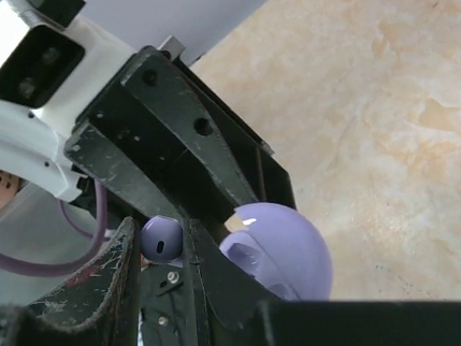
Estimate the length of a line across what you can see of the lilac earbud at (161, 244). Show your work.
Physical size: about 1.6 cm
Edges: (161, 216), (161, 262)
Size in the image = 262 - 216 = 46 px
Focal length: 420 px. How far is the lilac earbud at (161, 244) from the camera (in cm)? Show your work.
Depth = focal length * physical size / size in the image = 420 * 1.6 / 46 = 14.6 cm
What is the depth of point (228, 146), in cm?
18.8
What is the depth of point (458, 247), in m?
0.327
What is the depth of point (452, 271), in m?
0.323
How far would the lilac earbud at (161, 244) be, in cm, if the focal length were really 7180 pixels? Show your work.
Depth = focal length * physical size / size in the image = 7180 * 1.6 / 46 = 249.7 cm
